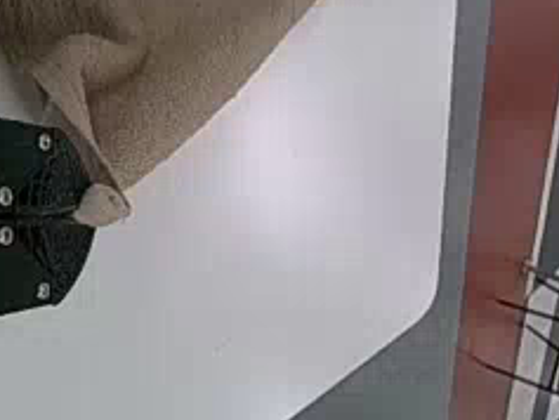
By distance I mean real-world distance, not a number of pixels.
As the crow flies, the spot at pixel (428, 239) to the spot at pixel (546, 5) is 2.296 metres.
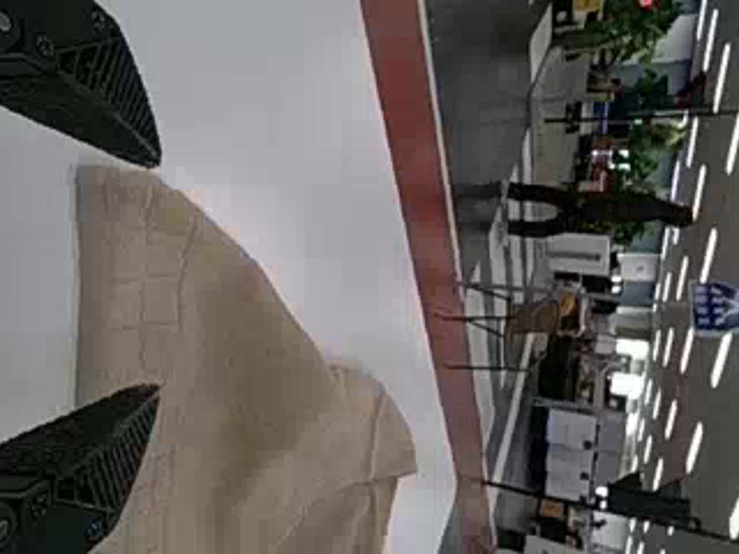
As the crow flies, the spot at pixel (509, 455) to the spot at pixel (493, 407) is 1.890 metres.
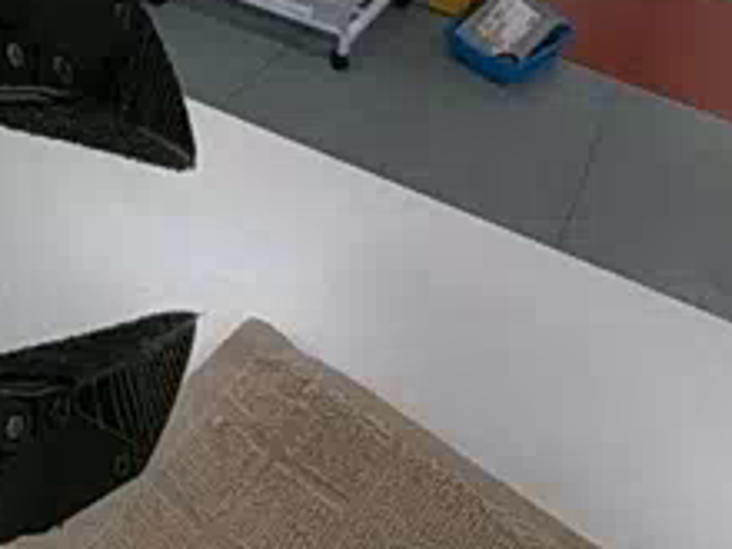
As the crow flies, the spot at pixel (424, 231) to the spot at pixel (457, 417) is 0.089 metres.
